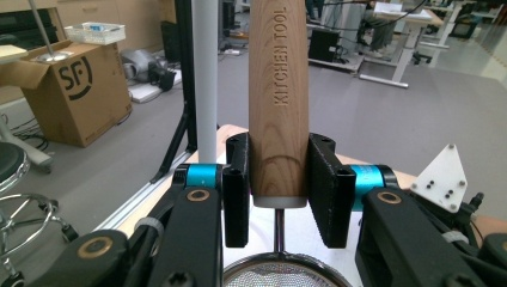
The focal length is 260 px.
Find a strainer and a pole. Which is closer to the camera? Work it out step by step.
Strainer: pixel (278, 95), depth: about 9.3 cm
Pole: pixel (203, 84), depth: about 20.8 cm
Depths: 9.3 < 20.8
Closer to the camera: strainer
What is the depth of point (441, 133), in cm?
200.9
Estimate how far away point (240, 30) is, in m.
3.701
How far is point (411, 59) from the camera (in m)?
3.564
